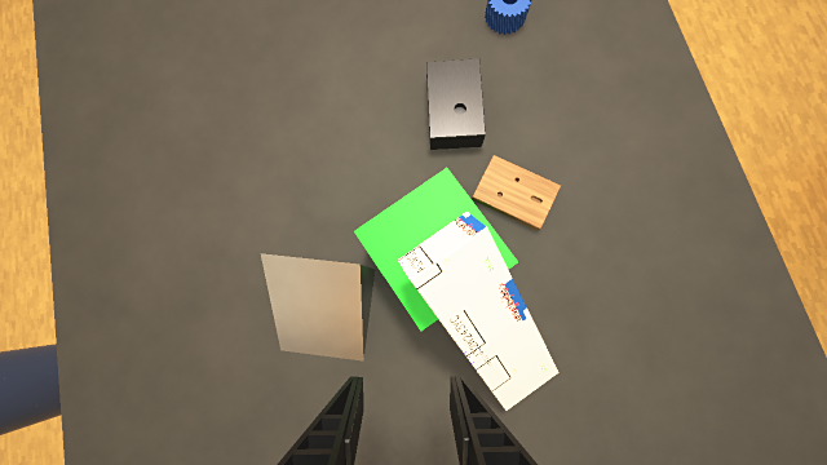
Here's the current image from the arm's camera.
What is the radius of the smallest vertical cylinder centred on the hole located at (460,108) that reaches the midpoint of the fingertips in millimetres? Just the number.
196
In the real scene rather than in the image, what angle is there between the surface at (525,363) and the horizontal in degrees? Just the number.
41
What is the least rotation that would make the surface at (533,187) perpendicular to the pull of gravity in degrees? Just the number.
0
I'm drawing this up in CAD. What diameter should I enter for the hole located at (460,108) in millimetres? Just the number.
10
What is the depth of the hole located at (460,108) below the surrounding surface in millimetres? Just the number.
7
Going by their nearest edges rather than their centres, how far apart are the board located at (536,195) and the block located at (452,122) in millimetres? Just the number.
14
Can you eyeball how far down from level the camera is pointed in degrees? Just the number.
80
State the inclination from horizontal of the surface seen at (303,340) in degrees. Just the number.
39
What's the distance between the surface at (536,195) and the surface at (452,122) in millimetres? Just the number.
93
